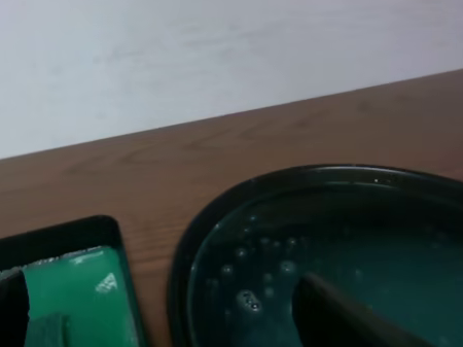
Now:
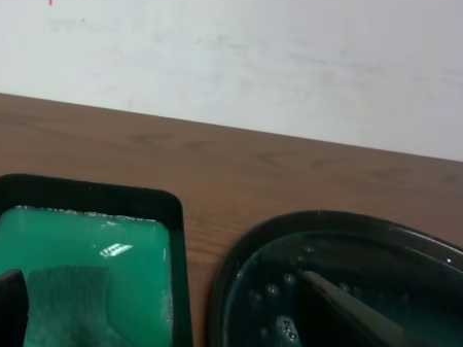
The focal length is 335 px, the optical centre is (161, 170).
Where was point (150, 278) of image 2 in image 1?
[107, 305]
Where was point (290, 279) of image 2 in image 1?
[242, 252]
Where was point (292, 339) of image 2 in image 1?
[255, 308]
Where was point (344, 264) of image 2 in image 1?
[287, 219]
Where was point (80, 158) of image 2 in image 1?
[17, 211]
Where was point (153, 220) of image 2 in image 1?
[99, 246]
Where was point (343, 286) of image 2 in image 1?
[291, 240]
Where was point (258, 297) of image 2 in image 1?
[215, 282]
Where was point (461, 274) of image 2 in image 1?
[387, 188]
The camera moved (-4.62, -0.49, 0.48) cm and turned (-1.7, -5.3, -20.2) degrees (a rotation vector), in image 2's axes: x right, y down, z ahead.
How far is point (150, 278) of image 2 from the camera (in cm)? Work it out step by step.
In image 1: (107, 305)
Lens distortion: small
Without the rotation = (107, 305) rotated by (1.7, 5.3, 20.2) degrees = (98, 271)
Shift in x = 98 - 150 = -52 px
Pixels from centre = 98 - 161 = -63 px
Depth = (focal length · move right - pixels from centre · move ahead) / shift = (335 · (-4.62) - (-63) · 0.48) / (-52) = (-1547.7 - (-30.24)) / (-52) = -1517.46 / (-52) = 29.2 cm
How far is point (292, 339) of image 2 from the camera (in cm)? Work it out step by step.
In image 1: (255, 308)
Lens distortion: small
Without the rotation = (255, 308) rotated by (1.7, 5.3, 20.2) degrees = (234, 329)
Shift in x = 234 - 292 = -58 px
Pixels from centre = 234 - 161 = 73 px
Depth = (focal length · move right - pixels from centre · move ahead) / shift = (335 · (-4.62) - 73 · 0.48) / (-58) = (-1547.7 - 35.04) / (-58) = -1582.74 / (-58) = 27.3 cm
